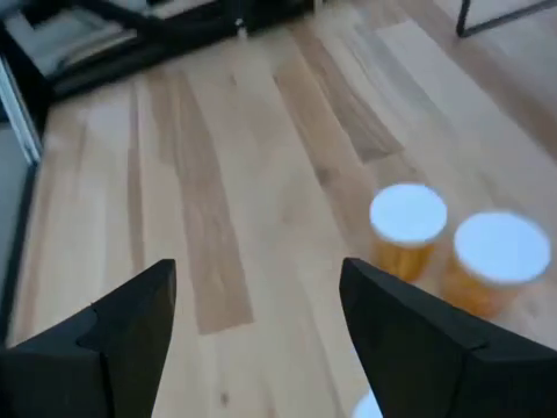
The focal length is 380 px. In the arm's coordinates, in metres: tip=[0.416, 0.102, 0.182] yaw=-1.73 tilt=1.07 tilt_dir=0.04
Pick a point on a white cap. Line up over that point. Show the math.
White cap: pixel (407, 207)
Spot straight below the gripper: (338, 409)
Gap right in the image ≈ 0.069 m
Gap up in the image ≈ 0.100 m
Image right, in the arm's axes = (cos(yaw), sin(yaw)) = (cos(-1.73), sin(-1.73)) = (-0.159, -0.987)
Image up, in the arm's axes = (-sin(yaw), cos(yaw)) = (0.987, -0.159)
Move = gap right * image right + gap up * image up = 0.069 * (-0.159, -0.987) + 0.100 * (0.987, -0.159) = (0.088, -0.084) m
Target = tip + move = (0.416, 0.102) + (0.088, -0.084) = (0.504, 0.018) m
Distance to move = sqrt(0.088^2 + (-0.084)^2) = 0.122 m
Lined up before moving (within 0.02 m)? 0.122 >= 0.02, so no
